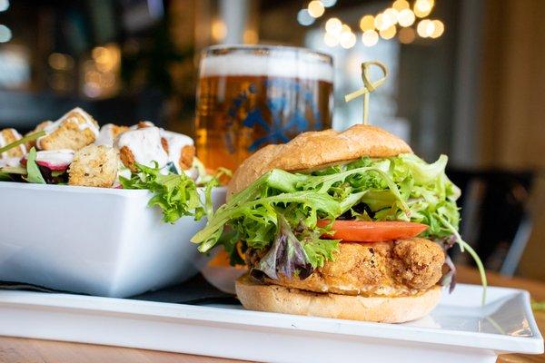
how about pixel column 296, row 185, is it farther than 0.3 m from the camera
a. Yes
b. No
a.

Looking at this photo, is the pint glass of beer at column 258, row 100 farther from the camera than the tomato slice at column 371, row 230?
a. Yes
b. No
a.

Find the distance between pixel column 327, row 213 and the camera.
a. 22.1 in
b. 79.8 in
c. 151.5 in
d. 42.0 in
a.

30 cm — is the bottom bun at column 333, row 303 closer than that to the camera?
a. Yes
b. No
b.

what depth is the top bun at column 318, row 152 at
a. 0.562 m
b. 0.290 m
a.

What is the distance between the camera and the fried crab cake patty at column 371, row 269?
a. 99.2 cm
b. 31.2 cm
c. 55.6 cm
c.

